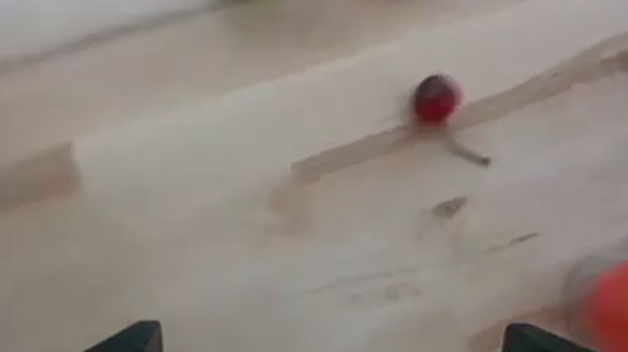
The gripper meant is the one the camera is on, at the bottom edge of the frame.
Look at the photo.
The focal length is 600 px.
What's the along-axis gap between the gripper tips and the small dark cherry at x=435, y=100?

19.9 centimetres

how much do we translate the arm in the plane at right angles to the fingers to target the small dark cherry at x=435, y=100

right: 6.4 centimetres; up: 2.2 centimetres

